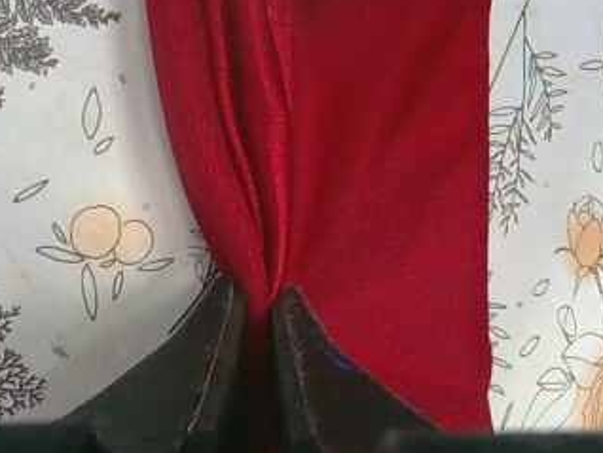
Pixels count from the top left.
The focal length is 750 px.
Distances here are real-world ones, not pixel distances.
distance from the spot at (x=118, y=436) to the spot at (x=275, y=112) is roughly 7.7 centimetres
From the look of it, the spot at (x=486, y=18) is 17.0 centimetres from the camera.
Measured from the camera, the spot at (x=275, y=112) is 13.7 centimetres away.
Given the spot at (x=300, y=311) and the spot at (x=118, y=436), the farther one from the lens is the spot at (x=300, y=311).
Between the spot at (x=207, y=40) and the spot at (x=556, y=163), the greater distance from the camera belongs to the spot at (x=556, y=163).
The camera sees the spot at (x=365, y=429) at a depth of 7.8 centimetres.
